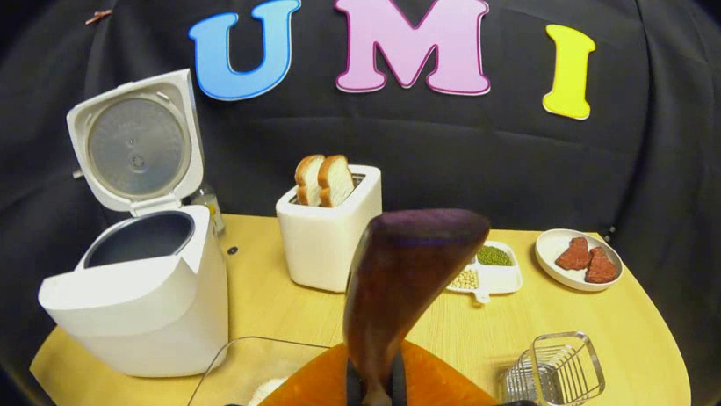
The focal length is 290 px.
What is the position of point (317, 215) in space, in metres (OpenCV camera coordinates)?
(-0.060, 0.020, 0.389)

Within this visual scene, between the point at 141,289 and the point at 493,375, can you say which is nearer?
the point at 141,289

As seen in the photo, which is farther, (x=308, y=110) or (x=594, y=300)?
(x=308, y=110)

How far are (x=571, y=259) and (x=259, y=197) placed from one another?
80.3 cm

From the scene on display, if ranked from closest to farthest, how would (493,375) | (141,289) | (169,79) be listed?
(141,289) → (493,375) → (169,79)

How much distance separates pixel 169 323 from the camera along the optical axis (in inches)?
7.78

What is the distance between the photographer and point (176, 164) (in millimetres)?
387

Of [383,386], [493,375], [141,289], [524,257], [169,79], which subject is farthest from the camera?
[524,257]

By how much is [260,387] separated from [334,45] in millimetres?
753

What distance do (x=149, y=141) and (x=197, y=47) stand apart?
45.2 centimetres

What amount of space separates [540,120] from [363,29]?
51.0 centimetres

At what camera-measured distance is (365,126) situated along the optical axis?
66.0 centimetres

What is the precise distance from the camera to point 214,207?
598 mm

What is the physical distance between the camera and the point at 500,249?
510 mm

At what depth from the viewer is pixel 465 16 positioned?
499mm

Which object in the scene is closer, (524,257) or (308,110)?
(524,257)

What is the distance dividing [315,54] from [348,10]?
0.150 meters

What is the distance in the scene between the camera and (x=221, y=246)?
60.5 cm

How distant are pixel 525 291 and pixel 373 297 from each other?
0.450 meters

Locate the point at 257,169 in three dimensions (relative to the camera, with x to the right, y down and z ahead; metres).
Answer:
(-0.285, -0.108, 0.742)

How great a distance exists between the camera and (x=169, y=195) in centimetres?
41.0

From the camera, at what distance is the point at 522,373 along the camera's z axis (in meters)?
0.207

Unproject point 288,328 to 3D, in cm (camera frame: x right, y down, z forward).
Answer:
(-11.1, 21.1, 37.6)
